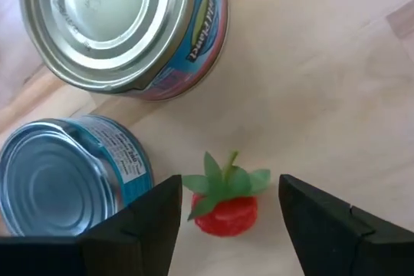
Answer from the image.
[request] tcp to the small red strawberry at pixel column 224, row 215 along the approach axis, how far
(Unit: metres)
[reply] 0.006 m
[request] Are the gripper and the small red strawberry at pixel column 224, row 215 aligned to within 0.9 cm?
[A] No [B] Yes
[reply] A
